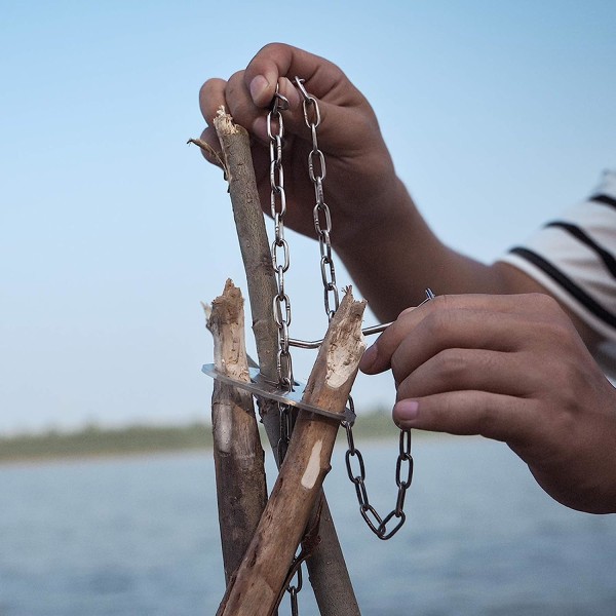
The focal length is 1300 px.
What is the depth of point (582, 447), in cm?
69.0
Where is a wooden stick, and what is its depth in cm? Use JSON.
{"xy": [265, 339], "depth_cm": 74.2}
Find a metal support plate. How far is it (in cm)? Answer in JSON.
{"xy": [275, 392], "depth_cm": 70.7}
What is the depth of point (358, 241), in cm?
103.0
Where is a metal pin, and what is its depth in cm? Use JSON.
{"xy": [364, 331], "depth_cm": 71.2}
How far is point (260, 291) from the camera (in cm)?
75.2
